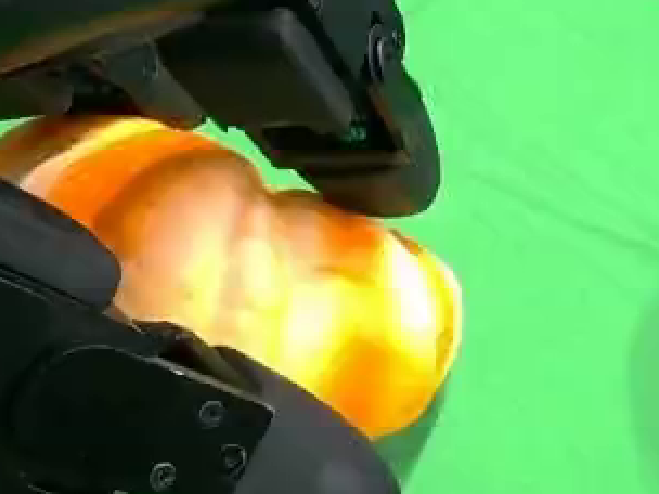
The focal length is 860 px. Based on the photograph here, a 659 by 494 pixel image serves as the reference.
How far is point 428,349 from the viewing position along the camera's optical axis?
0.539 ft

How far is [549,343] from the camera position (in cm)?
22.8

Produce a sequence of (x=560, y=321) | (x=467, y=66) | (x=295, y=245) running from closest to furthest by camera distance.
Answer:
(x=295, y=245), (x=560, y=321), (x=467, y=66)

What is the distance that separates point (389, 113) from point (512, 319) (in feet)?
0.359

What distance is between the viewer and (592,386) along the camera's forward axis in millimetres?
220

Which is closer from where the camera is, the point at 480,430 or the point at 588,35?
the point at 480,430

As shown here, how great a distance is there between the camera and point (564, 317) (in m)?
0.238

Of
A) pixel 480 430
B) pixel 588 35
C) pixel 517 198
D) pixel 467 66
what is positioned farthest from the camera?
pixel 588 35

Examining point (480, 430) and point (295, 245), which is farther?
point (480, 430)

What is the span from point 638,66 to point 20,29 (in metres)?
0.378

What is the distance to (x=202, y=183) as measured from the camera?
142 mm

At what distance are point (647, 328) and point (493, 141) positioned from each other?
3.52 inches

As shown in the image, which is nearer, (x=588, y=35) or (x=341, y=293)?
(x=341, y=293)

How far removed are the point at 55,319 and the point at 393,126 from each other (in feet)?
0.231

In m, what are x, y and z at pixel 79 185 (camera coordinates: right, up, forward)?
(-0.040, 0.010, 0.135)

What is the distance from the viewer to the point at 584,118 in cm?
34.1

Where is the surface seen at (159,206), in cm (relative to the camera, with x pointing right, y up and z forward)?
(-2.7, 0.7, 13.7)

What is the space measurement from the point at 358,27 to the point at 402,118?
0.064 feet

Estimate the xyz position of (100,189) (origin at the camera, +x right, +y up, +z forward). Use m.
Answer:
(-0.037, 0.009, 0.136)

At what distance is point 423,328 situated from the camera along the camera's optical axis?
6.42 inches

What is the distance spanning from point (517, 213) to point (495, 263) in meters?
0.031

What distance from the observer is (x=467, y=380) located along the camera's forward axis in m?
0.209

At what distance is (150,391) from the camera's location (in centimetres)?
9.3
